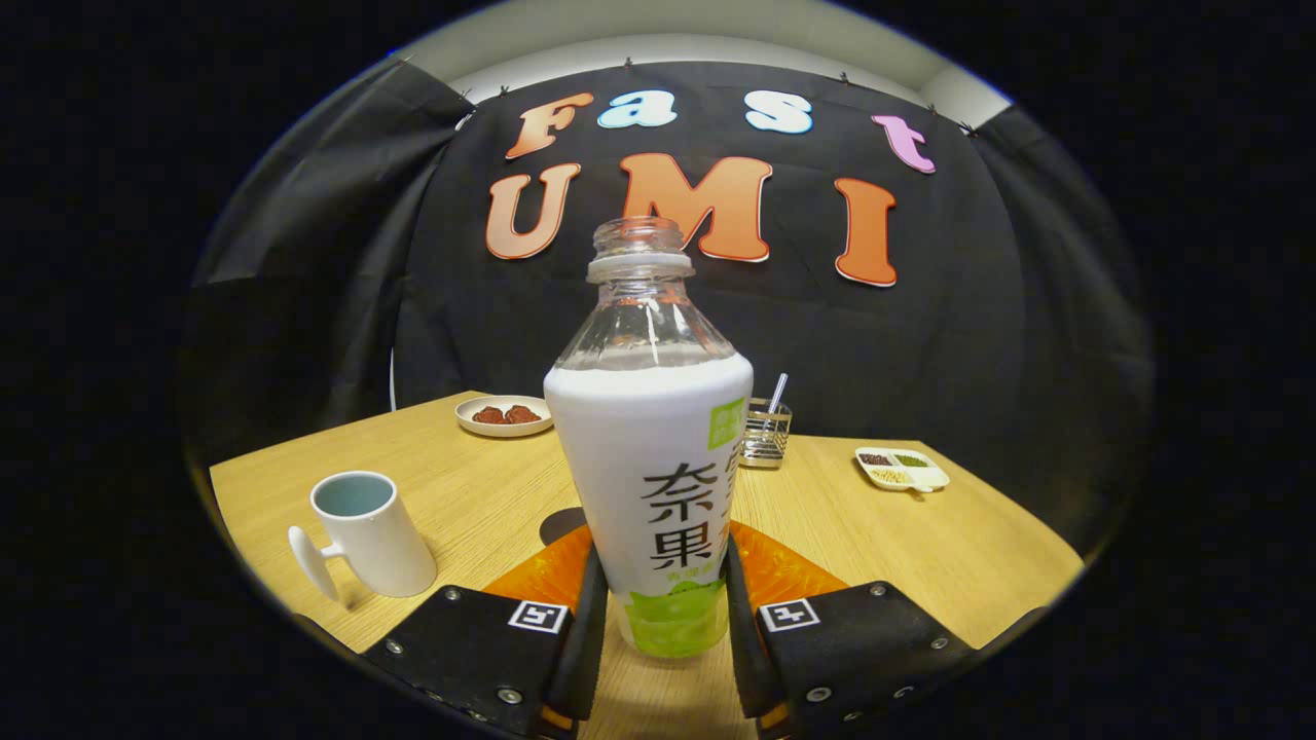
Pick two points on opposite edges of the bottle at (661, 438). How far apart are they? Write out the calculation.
True span ≈ 4.8 cm
Endpoints: (554, 425), (741, 449)
Apparent span = √((741 − 554)² + (449 − 425)²) = 189 px
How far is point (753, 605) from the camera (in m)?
0.074
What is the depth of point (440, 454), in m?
0.386
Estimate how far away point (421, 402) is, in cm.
84.4
